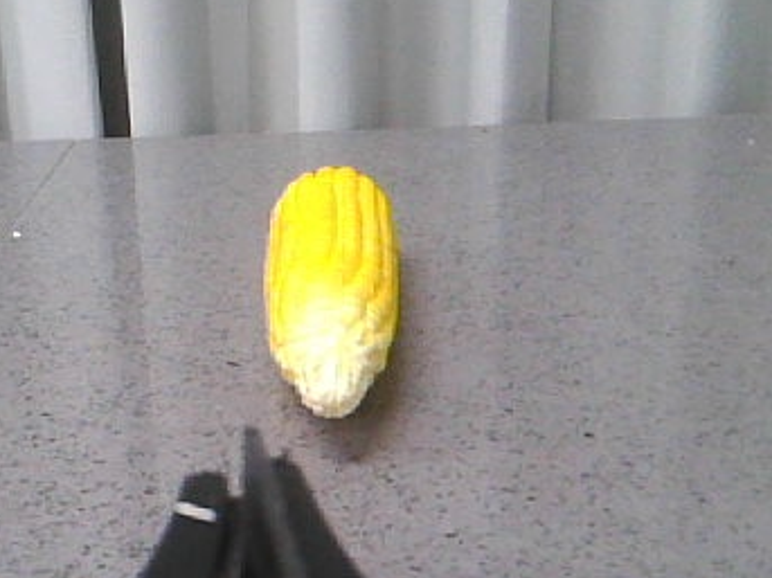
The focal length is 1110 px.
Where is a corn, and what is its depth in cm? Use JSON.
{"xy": [336, 282], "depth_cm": 36.8}
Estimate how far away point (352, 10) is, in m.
0.709
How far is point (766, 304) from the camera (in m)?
0.438
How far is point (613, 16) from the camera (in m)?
0.722
